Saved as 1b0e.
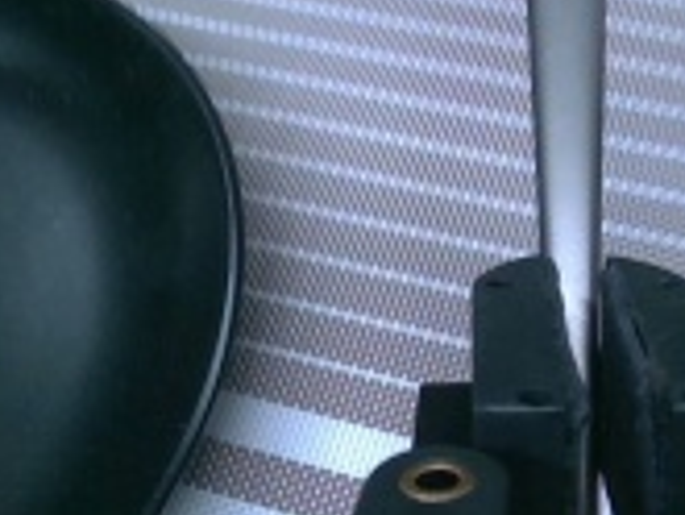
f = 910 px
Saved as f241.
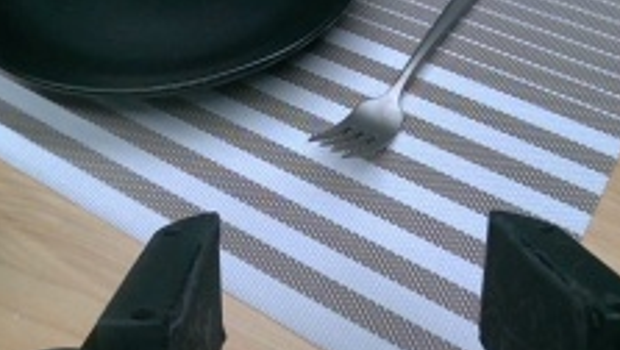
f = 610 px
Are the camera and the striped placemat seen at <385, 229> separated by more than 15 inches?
no

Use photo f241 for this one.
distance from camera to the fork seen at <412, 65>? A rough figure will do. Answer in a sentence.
The camera depth at the fork seen at <412, 65> is 11 inches.

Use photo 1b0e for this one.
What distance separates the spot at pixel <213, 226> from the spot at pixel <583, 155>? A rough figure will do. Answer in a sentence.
The 3D distance between the spot at pixel <213, 226> and the spot at pixel <583, 155> comes to 4 inches.

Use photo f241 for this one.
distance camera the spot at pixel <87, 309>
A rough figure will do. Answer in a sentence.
From the lens, the spot at pixel <87, 309> is about 9 inches away.

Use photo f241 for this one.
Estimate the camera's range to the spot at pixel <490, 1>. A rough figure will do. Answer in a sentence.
Seen from the camera, the spot at pixel <490, 1> lies at a depth of 13 inches.

